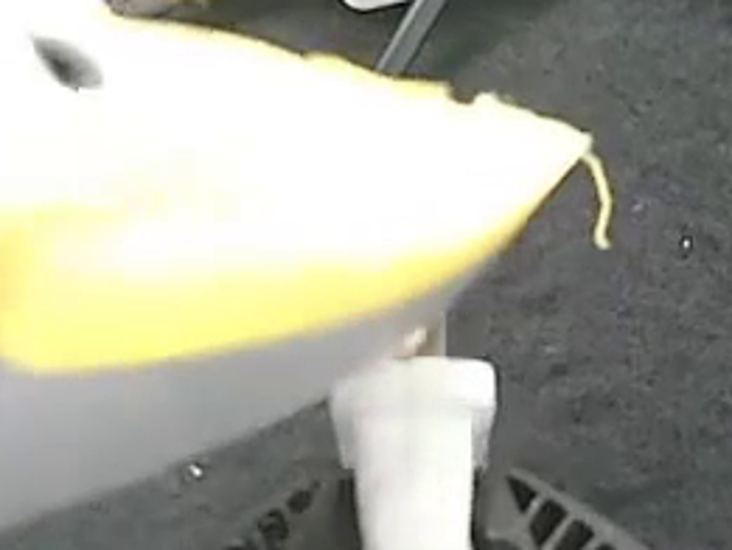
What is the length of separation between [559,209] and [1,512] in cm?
16.2

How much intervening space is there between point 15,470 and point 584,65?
0.604 ft

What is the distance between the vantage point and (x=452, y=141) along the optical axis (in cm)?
9.9

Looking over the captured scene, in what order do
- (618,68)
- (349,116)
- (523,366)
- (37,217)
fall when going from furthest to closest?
(618,68) → (523,366) → (349,116) → (37,217)

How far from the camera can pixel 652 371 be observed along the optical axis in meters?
0.210

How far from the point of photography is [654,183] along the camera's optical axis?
0.226 meters

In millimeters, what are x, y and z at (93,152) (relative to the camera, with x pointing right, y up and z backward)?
(-14, 6, -67)

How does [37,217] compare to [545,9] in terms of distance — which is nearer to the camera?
[37,217]

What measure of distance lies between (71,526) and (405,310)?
0.412 feet

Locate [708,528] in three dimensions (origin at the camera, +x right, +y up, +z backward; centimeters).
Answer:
(5.4, -4.1, -19.7)

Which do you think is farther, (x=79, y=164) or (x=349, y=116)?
(x=349, y=116)

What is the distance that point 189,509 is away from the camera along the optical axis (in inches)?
7.87

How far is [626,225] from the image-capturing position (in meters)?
0.222

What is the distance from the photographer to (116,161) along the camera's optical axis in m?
0.069

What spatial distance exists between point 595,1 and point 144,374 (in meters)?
0.191

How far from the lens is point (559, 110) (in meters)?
0.233

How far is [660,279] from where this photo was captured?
21.8 centimetres

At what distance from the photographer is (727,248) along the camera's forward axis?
0.220 metres

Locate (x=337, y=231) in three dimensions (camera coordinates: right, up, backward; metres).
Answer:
(-0.002, 0.003, -0.082)

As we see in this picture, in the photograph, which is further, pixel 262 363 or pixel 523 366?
pixel 523 366

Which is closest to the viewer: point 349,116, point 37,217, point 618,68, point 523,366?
point 37,217

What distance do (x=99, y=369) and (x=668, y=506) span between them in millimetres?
149

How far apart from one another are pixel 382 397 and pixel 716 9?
15.0 centimetres
